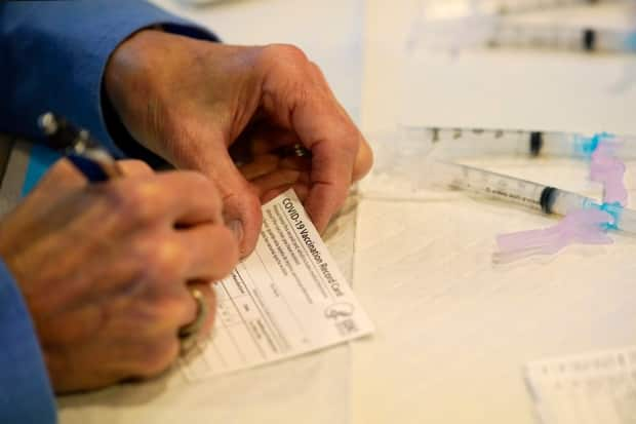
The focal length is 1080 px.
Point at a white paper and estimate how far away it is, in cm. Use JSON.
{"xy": [279, 299], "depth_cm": 44.5}
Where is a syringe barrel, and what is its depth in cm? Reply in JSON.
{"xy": [487, 184], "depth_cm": 50.9}
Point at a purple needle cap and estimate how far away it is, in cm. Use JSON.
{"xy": [556, 236], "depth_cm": 48.1}
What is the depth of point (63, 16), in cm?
53.1
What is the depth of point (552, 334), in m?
0.437
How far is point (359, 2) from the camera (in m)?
0.653
